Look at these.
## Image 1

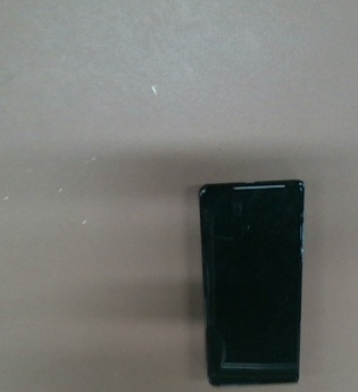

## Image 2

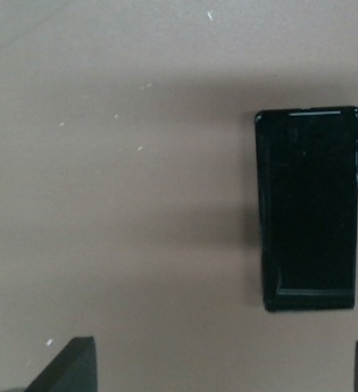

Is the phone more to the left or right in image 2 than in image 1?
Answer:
right
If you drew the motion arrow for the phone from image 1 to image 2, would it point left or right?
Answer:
right
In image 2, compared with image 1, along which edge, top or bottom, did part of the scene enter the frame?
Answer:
bottom
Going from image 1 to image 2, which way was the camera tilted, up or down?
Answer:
down
